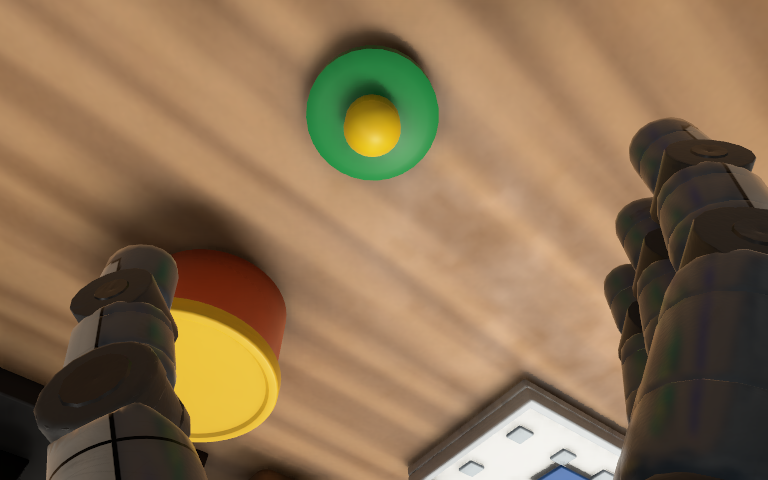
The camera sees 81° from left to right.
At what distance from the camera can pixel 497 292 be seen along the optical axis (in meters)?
0.289

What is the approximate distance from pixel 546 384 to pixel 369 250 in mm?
177

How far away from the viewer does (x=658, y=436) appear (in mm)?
45

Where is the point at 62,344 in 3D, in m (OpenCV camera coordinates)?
(-0.221, 0.072, 0.310)

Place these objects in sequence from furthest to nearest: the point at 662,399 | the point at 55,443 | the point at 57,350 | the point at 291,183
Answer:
the point at 57,350 → the point at 291,183 → the point at 55,443 → the point at 662,399

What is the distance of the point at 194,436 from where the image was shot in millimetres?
265

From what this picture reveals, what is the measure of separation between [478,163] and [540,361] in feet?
0.535

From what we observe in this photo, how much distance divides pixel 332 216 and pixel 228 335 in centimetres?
8.5

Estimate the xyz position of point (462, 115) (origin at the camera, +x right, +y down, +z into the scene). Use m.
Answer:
(0.040, -0.063, 0.228)

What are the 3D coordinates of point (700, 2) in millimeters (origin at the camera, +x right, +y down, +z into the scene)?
(142, -107, 202)

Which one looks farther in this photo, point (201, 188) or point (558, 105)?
point (201, 188)

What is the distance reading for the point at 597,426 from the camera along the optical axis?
1.147ft

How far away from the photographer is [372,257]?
274 millimetres

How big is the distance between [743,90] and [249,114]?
0.809 feet

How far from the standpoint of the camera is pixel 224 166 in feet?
0.793

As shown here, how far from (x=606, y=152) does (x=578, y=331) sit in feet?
0.424

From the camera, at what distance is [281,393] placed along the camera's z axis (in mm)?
338

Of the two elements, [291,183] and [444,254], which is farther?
[444,254]

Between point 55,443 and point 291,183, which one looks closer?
point 55,443

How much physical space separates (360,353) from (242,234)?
0.389ft

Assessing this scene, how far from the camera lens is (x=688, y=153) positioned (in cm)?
9.5

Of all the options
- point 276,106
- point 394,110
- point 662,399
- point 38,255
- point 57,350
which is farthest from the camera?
point 57,350

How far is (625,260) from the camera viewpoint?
276mm
